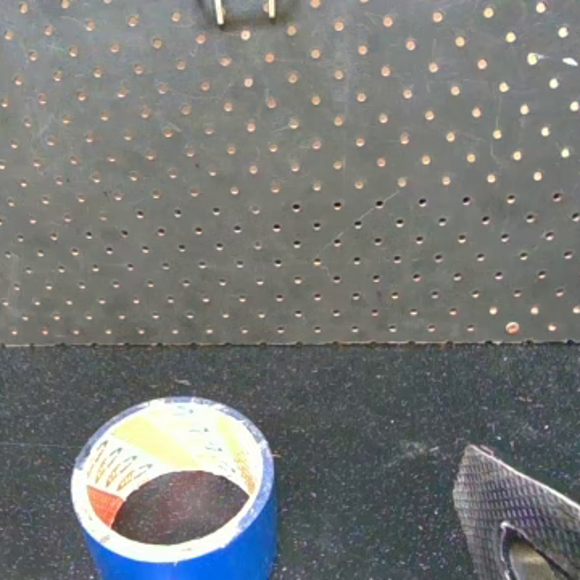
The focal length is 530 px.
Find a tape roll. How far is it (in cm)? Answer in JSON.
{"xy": [176, 435], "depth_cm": 27.6}
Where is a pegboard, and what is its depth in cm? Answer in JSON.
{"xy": [366, 169], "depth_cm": 32.4}
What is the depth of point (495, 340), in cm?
36.1
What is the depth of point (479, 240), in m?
0.334
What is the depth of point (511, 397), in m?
0.316
